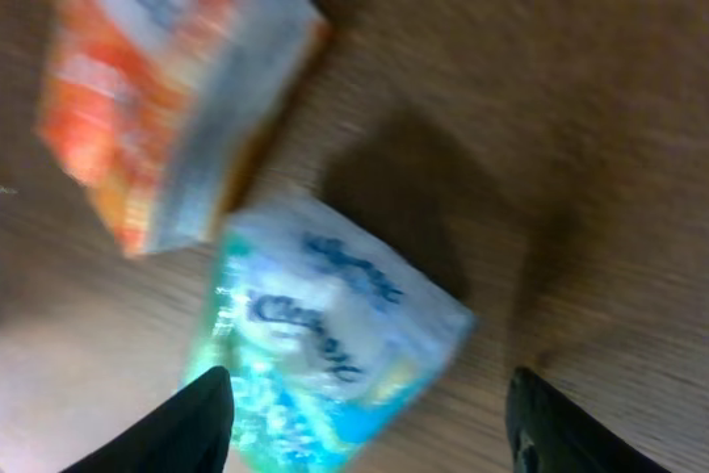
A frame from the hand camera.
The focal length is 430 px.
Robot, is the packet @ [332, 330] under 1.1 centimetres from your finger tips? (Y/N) N.
